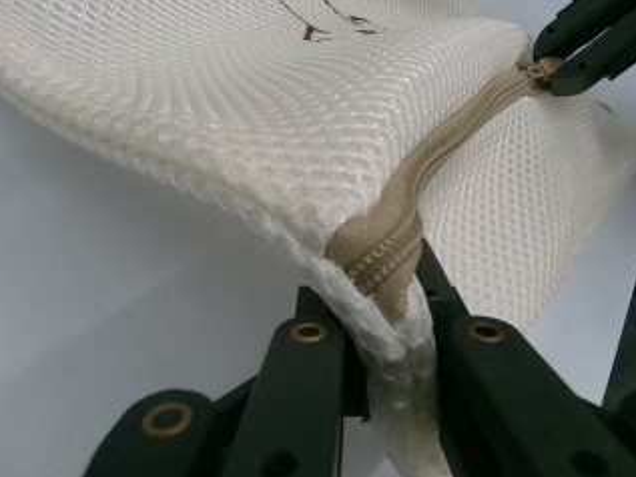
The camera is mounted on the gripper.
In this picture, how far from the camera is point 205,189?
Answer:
Approximately 79 mm.
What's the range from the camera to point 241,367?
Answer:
Point 241,367 sits about 111 mm away.
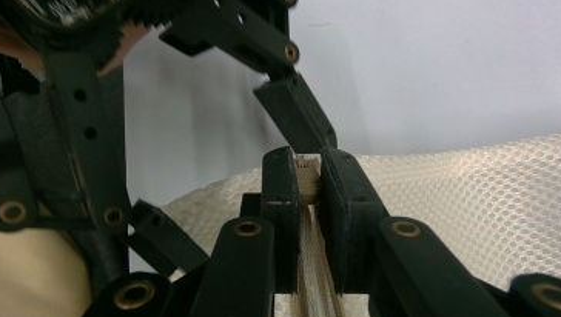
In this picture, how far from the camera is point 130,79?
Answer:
Approximately 191 mm.
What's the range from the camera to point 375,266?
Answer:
Point 375,266 sits about 72 mm away.
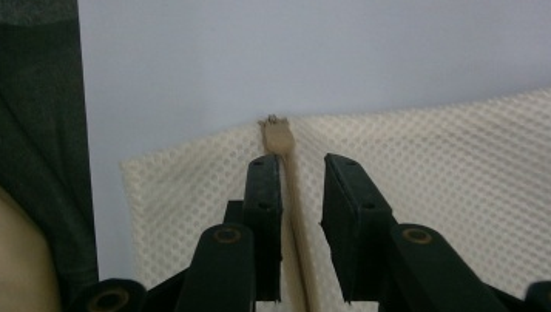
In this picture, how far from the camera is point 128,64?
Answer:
Approximately 156 mm.
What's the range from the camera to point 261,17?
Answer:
Point 261,17 sits about 163 mm away.
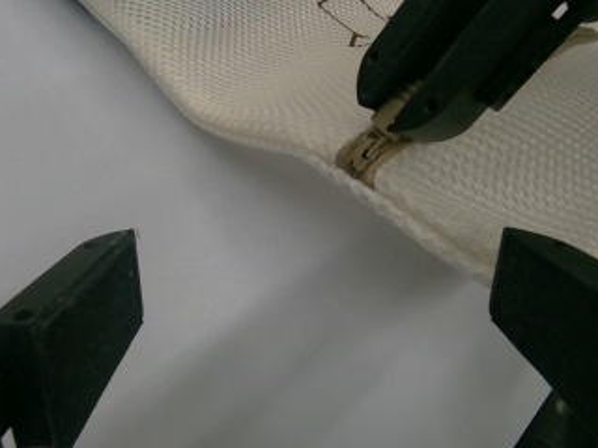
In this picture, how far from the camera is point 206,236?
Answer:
Approximately 157 mm.
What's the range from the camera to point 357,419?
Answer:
Point 357,419 sits about 131 mm away.
